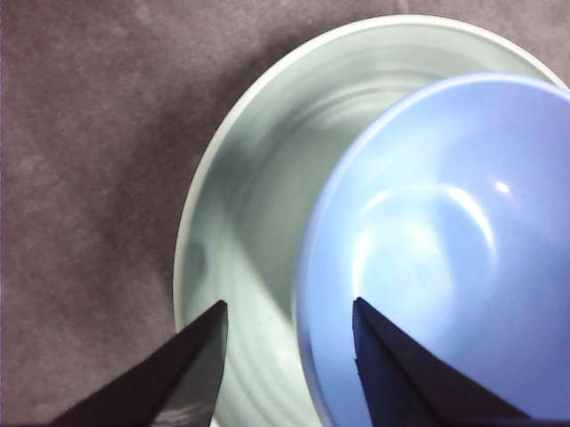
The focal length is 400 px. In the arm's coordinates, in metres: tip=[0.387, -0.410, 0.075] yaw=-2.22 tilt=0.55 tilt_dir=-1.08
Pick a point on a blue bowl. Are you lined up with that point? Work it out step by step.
Blue bowl: pixel (440, 222)
Going straight down, the gripper lands at: (294, 311)
Error right in the picture ~ 0.070 m
Error up in the picture ~ 0.032 m
Picture right, in the arm's axes = (cos(yaw), sin(yaw)) = (cos(-2.22), sin(-2.22)) = (-0.605, -0.797)
Picture up, in the arm's axes = (-sin(yaw), cos(yaw)) = (0.797, -0.605)
Move = error right * picture right + error up * picture up = 0.070 * (-0.605, -0.797) + 0.032 * (0.797, -0.605) = (-0.017, -0.075) m
Goal = tip + move = (0.387, -0.410) + (-0.017, -0.075) = (0.370, -0.485) m
Length of the move = sqrt((-0.017)**2 + (-0.075)**2) = 0.077 m
Lined up (within 0.02 m)? 0.077 >= 0.02, so no
